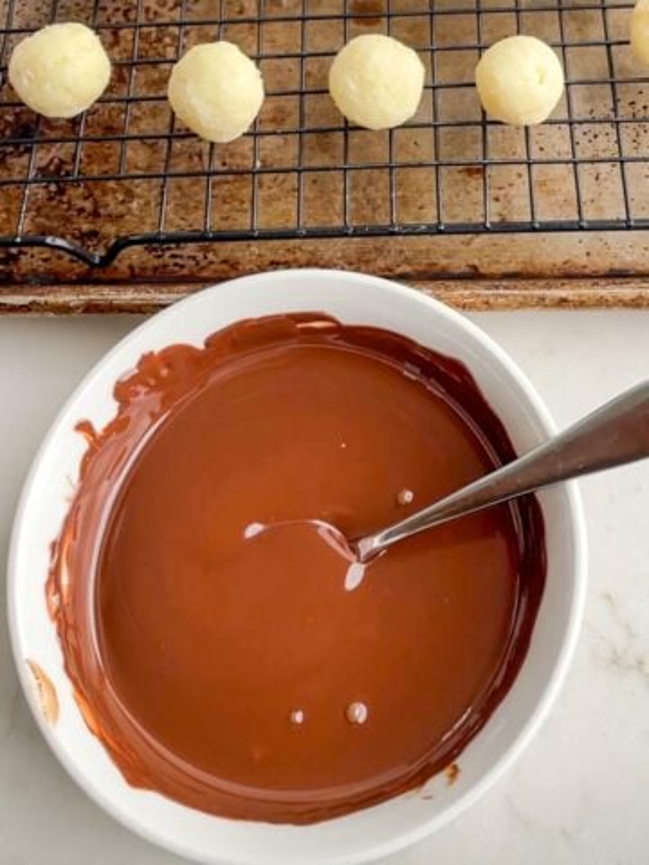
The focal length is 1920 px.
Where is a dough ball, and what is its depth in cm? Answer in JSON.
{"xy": [60, 69], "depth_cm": 52.9}
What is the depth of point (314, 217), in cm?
55.0
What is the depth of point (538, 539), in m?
0.509
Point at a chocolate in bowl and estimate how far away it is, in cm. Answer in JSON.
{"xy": [282, 604], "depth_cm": 50.5}
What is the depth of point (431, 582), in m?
0.507
